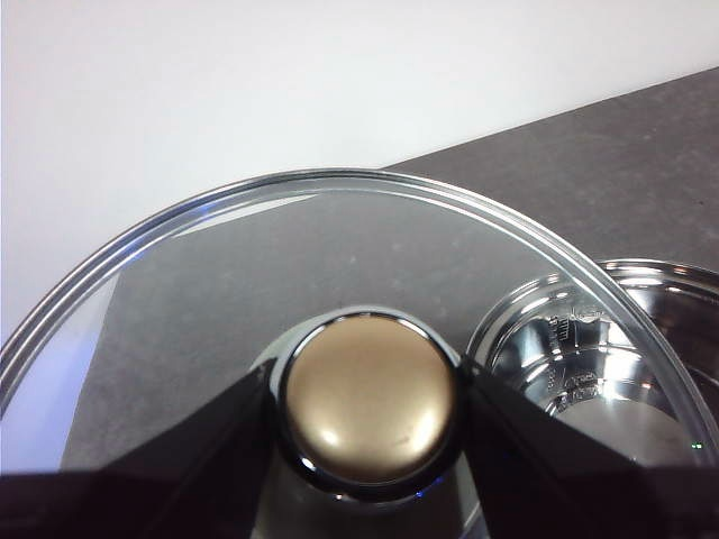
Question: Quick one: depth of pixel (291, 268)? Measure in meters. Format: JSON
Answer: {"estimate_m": 0.732}

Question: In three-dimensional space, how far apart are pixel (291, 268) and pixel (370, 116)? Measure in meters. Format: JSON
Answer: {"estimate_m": 0.267}

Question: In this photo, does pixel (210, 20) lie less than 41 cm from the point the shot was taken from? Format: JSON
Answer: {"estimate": false}

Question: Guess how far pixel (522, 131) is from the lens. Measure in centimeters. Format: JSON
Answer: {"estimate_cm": 84.8}

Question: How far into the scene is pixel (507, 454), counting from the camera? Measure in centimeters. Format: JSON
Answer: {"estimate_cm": 9.2}

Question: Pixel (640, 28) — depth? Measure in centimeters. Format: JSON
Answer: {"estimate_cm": 77.1}

